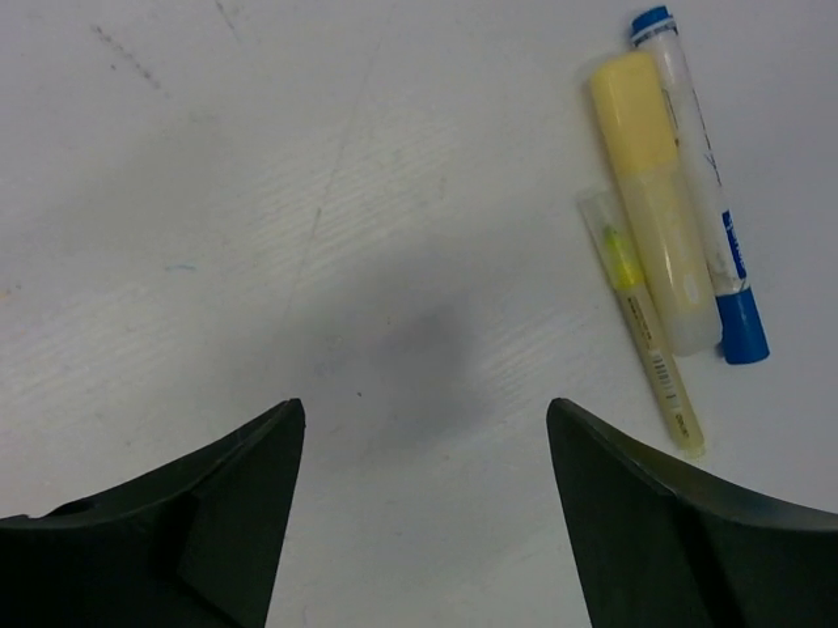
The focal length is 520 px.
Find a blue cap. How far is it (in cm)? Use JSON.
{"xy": [743, 336], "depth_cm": 20.6}
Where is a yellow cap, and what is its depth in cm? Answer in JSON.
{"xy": [626, 92], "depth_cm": 18.7}
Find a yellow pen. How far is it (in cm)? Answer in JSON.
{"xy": [600, 208], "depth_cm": 20.4}
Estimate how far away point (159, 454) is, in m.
0.196
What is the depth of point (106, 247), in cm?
18.5
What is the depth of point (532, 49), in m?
0.195
